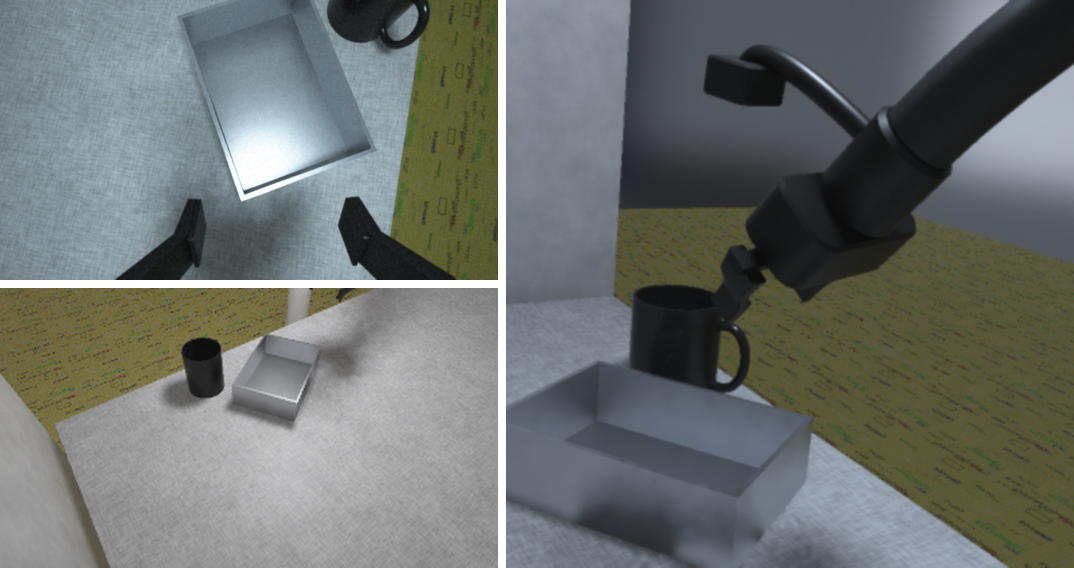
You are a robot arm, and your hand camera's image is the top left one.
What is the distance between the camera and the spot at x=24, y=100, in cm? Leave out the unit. 31.2
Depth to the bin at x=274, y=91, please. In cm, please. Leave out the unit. 31.9
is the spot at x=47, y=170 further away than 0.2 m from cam yes
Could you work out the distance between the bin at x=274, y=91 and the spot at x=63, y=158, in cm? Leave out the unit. 27.8
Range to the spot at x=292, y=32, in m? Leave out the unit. 0.329
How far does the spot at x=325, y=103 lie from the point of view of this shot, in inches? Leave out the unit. 12.5
